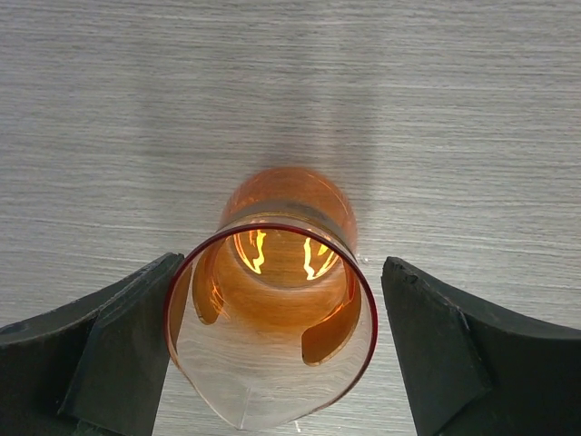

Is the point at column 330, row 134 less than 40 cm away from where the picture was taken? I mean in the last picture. Yes.
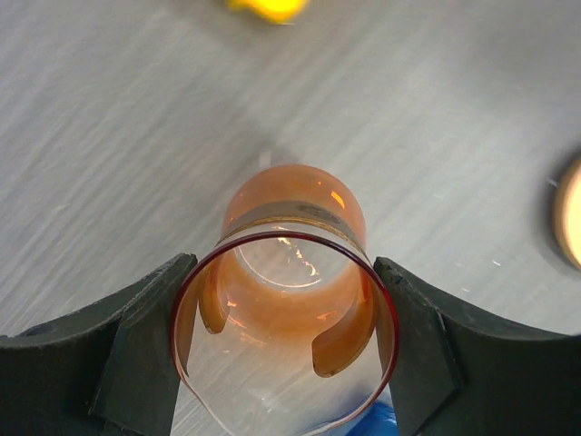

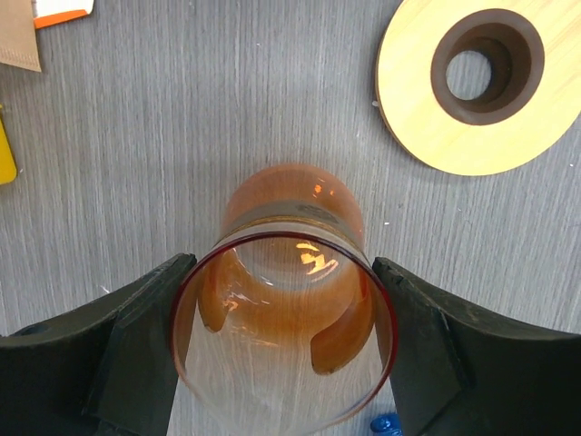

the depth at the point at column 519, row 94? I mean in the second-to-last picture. Roughly 28.9 cm.
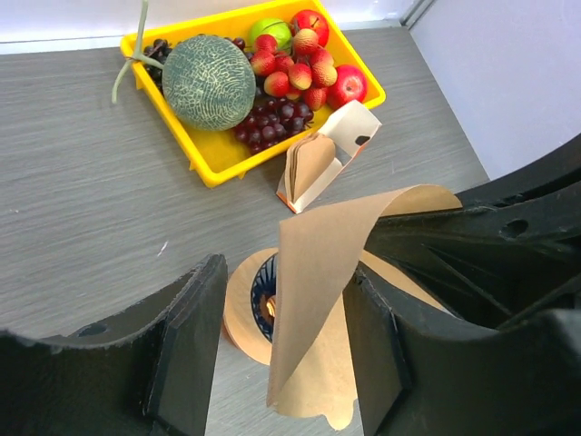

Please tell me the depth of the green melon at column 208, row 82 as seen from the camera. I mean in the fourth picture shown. Maybe 42.0 cm.
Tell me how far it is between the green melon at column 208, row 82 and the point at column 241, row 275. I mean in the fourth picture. 23.2 cm or so.
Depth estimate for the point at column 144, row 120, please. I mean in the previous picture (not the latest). Somewhere near 24.1 cm.
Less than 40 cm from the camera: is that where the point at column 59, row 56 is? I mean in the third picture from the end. Yes.
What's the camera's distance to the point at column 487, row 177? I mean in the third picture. Around 23.7 cm.
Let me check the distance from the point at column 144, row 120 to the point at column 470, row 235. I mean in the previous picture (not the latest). That's roughly 23.8 cm.
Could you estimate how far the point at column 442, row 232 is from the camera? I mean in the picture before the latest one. Estimated at 24.8 cm.
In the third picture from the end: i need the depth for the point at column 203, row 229 It's 30.5 cm away.
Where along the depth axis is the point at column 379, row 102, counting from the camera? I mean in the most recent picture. It's roughly 63.0 cm from the lens.
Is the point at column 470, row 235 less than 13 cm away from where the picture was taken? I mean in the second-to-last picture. No.
